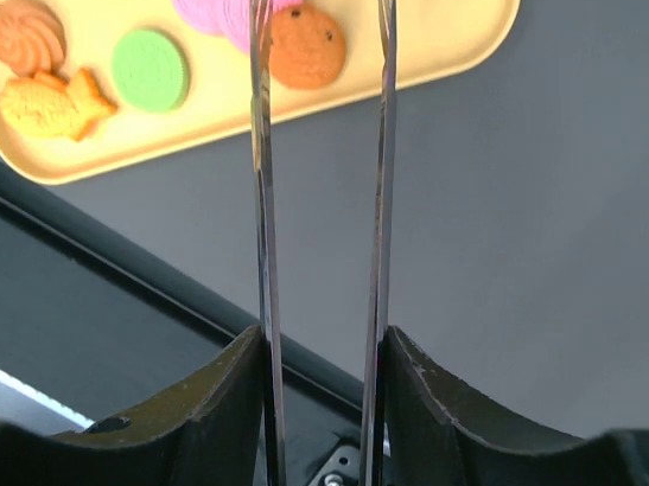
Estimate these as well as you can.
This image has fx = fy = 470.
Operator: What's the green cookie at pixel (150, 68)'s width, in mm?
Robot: 43 mm
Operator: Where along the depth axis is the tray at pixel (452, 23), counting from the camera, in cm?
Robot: 23.5 cm
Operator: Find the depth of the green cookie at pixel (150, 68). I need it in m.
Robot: 0.254 m
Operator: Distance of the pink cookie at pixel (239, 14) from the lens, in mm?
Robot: 237 mm
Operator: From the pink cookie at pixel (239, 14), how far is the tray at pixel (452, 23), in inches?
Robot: 4.3 in
